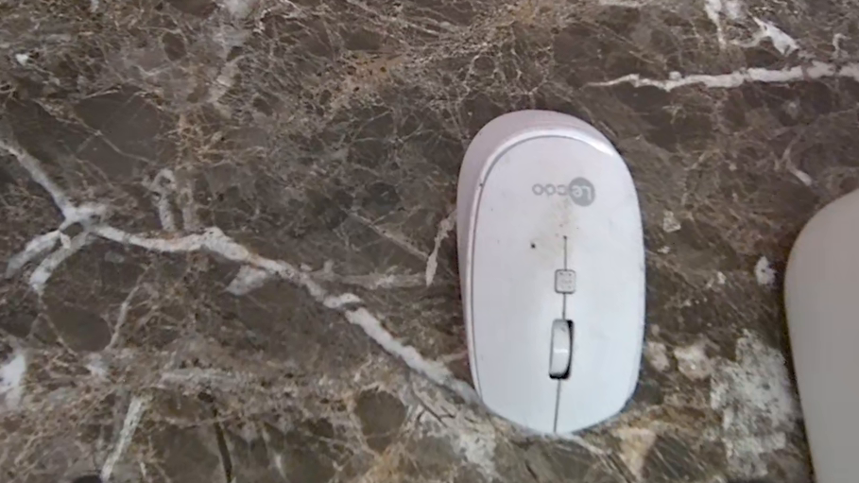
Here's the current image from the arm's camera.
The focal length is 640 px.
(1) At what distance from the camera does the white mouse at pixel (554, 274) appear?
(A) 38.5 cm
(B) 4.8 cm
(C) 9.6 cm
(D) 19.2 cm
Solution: (D)
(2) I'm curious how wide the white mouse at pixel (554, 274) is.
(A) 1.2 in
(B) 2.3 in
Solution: (B)
